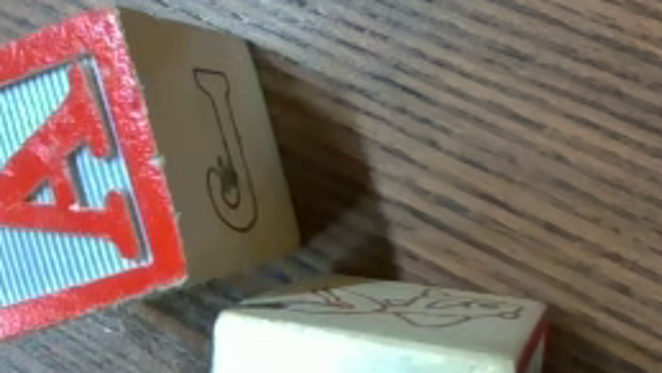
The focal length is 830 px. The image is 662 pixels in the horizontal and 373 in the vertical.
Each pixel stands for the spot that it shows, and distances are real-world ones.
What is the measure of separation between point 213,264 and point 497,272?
0.036 metres

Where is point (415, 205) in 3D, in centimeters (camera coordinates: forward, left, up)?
(10.6, -1.1, -0.2)

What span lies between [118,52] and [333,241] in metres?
0.039

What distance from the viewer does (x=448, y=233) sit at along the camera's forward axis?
0.343 feet

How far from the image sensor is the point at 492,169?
102 mm

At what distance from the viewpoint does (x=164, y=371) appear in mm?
120

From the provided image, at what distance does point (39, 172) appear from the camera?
3.49 inches

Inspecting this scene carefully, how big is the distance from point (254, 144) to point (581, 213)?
0.041 meters

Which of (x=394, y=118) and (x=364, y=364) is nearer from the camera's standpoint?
(x=364, y=364)

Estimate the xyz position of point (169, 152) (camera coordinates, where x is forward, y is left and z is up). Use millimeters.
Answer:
(86, 16, 3)

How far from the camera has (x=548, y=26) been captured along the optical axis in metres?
0.099

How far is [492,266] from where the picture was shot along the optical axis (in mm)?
103

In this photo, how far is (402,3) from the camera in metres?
0.105

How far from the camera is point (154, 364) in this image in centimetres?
12.1

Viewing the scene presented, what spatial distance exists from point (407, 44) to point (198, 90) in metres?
0.028

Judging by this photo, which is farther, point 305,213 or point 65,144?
point 305,213
